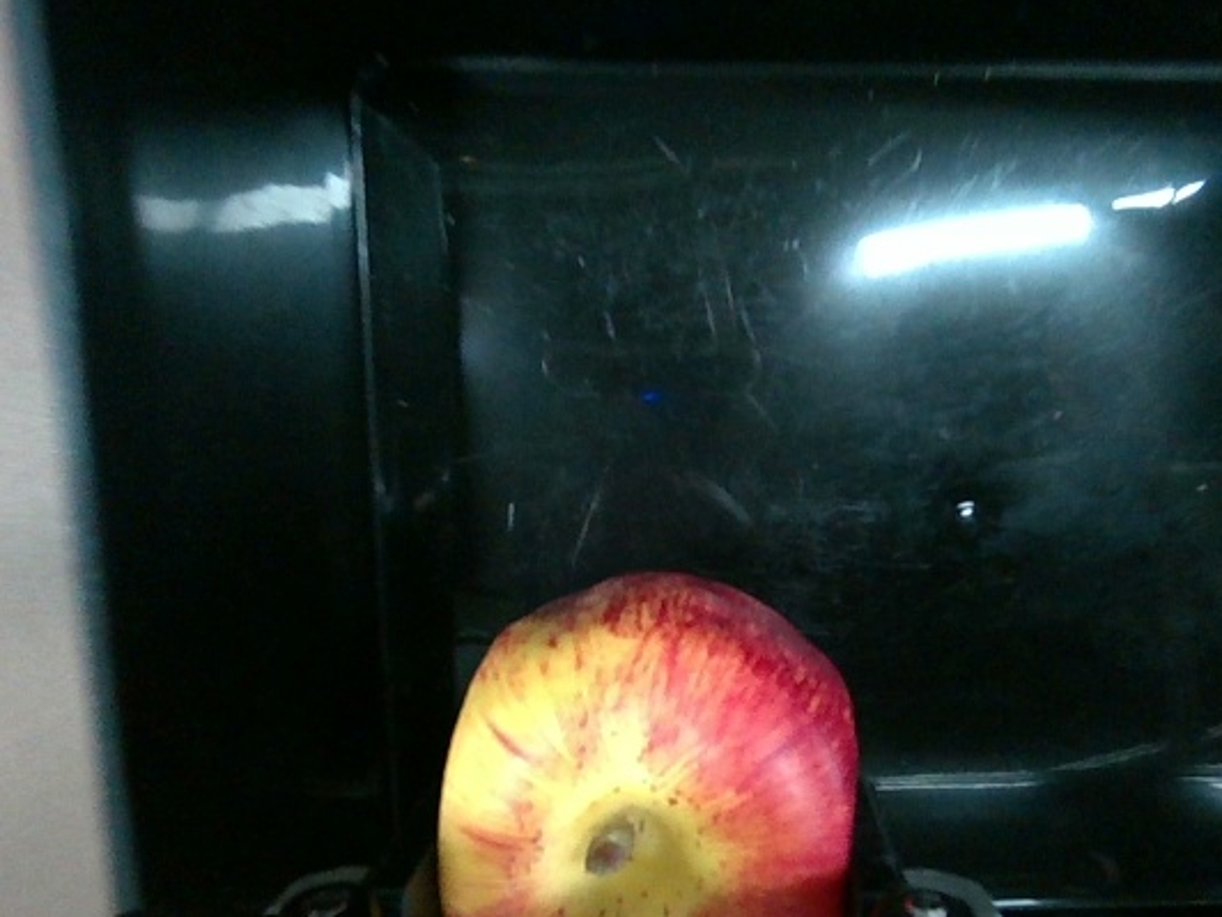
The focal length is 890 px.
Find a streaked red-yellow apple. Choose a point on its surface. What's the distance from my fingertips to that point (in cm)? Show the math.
Where the fingertips would meet: at (649, 850), depth ~ 16.4 cm
Streaked red-yellow apple: at (648, 812), depth ~ 12.3 cm
Forward = object depth - fingertip depth = 12.3 - 16.4 = -4.1 cm
Right of the fingertips ~ 0.2 cm
Down from the fingertips ~ -2.1 cm
Total distance = sqrt(forward**2 + right**2 + down**2) = sqrt((-4.1)**2 + 0.2**2 + (-2.1)**2) = 4.6 cm
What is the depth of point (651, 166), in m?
0.21
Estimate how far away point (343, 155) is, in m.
0.21
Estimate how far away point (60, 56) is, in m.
0.12
